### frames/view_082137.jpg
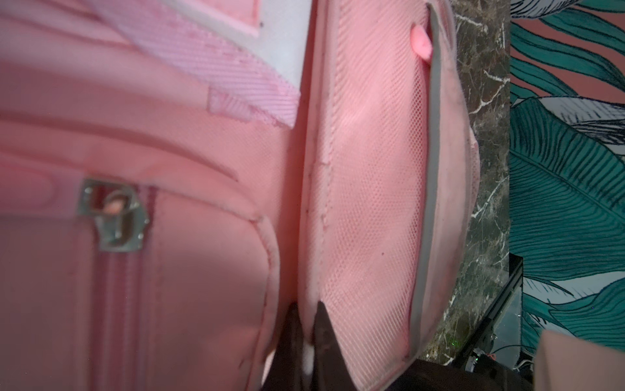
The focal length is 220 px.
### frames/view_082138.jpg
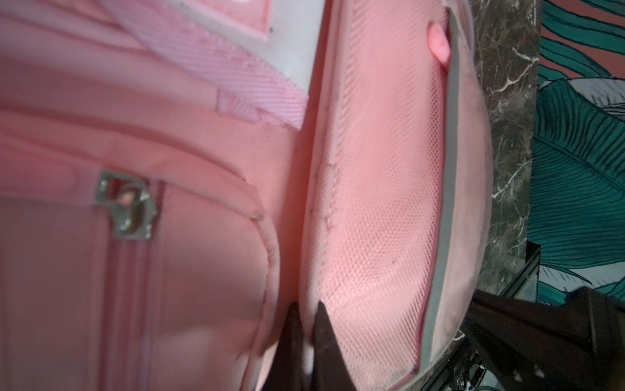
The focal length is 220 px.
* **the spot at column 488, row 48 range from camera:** 31.1 cm
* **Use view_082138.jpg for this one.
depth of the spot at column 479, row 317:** 16.2 cm
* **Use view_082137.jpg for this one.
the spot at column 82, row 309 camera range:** 5.6 cm
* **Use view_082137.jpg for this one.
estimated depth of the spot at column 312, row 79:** 7.8 cm
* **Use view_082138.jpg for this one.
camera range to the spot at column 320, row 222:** 8.4 cm
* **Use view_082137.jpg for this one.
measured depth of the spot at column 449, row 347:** 37.4 cm
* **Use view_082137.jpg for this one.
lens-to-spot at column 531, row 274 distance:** 54.9 cm
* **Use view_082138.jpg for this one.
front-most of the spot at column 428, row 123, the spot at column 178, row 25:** The spot at column 178, row 25
